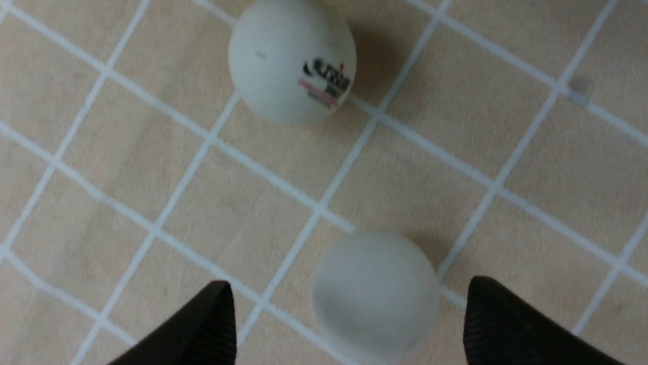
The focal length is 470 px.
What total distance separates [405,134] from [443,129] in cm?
1.3

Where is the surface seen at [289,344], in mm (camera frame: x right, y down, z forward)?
(-12, 58, 168)

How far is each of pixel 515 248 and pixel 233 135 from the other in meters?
0.108

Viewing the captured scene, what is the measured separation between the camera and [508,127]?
162 mm

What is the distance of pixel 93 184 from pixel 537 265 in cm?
16.4

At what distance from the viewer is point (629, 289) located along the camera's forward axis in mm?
156

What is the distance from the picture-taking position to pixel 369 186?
167 mm

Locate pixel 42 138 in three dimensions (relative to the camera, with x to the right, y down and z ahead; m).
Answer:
(-0.108, -0.017, 0.182)

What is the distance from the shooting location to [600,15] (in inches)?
6.31

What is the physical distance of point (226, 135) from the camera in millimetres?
173

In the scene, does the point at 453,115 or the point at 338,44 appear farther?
the point at 453,115

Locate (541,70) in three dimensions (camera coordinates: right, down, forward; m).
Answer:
(0.075, -0.039, 0.162)

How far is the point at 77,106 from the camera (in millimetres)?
181

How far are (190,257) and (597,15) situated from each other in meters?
0.167

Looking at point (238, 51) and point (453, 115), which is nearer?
point (238, 51)

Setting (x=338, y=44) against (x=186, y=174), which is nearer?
(x=338, y=44)

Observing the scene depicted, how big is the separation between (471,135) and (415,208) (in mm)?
32

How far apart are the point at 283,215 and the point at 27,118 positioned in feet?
0.349

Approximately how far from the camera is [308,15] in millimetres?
135

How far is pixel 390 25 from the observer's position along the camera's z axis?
0.168m

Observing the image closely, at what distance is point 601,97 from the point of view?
0.522 feet
